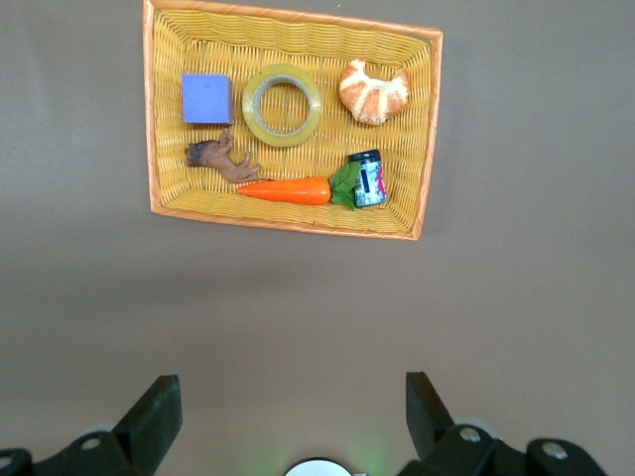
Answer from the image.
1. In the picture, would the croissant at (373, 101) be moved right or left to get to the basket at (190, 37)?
Left
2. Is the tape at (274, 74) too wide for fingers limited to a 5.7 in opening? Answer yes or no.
No
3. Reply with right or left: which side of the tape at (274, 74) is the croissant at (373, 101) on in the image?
Right
